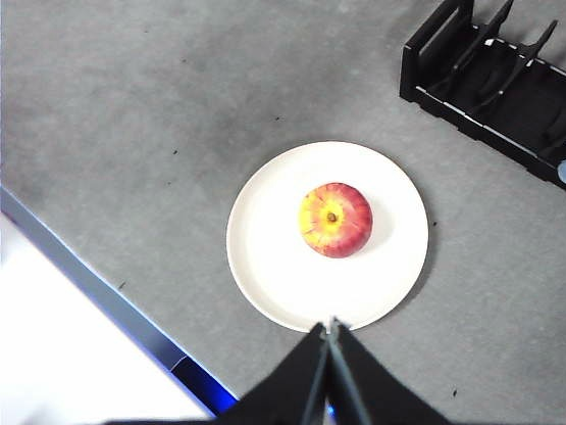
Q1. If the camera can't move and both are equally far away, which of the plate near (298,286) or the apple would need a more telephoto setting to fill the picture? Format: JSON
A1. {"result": "the apple"}

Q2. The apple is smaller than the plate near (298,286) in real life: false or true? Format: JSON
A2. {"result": "true"}

